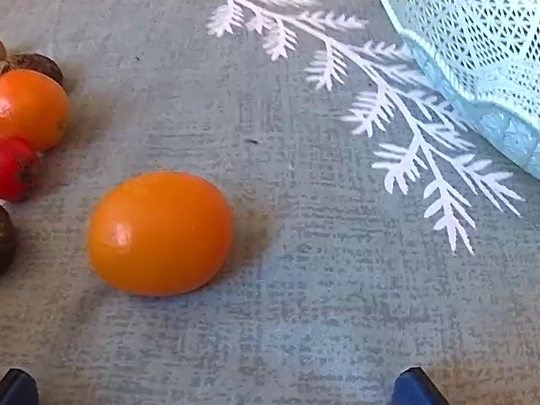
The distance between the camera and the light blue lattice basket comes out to 198 mm.
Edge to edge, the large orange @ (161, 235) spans 42 mm.
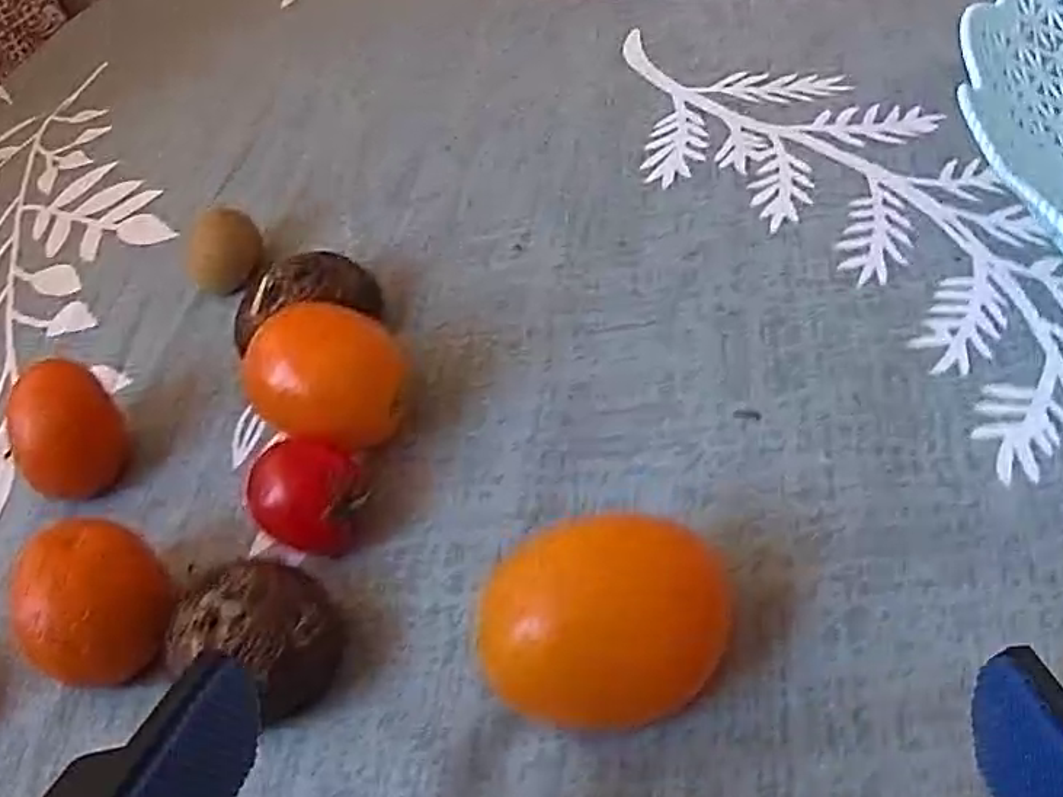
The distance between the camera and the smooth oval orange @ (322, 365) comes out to 195 mm.
